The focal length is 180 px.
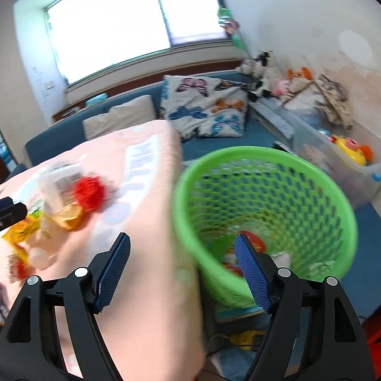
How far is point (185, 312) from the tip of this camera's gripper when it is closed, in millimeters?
113

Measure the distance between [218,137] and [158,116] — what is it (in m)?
0.490

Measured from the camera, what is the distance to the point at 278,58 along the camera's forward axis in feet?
2.871

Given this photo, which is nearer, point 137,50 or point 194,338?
point 194,338

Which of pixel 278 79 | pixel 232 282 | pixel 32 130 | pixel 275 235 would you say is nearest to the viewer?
pixel 232 282

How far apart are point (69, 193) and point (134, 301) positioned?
23.4cm

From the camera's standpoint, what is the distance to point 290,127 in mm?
740

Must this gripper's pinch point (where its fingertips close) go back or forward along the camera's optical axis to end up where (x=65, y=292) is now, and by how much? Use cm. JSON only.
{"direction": "back", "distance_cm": 7.6}

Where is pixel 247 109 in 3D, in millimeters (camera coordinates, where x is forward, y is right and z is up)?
(1139, 407, 571)

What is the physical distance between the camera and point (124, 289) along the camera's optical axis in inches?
7.32

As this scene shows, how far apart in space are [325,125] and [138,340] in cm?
94.7

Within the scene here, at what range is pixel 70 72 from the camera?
1.486 m

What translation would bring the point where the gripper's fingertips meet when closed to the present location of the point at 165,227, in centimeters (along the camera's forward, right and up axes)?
(12.1, -3.1, -1.7)

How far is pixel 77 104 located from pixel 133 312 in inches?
72.50

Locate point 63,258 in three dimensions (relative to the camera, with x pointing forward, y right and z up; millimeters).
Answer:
(228, -208, -113)

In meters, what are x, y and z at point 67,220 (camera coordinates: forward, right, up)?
(0.255, -0.211, -0.052)

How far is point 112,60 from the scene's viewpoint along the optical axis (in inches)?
59.56

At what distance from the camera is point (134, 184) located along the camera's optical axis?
1.122 ft

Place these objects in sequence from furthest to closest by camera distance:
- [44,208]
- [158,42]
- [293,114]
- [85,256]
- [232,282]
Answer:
[158,42] > [293,114] > [44,208] > [85,256] > [232,282]

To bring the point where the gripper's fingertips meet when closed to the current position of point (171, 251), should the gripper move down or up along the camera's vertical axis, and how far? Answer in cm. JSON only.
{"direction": "down", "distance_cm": 4.4}

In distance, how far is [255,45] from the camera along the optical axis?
1.041m

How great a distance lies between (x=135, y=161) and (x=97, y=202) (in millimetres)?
156

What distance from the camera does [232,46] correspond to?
145.3 centimetres

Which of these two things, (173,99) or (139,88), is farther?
(139,88)

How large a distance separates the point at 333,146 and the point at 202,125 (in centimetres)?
79.8

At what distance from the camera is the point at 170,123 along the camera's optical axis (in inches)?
21.87

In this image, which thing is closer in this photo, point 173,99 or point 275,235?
point 275,235
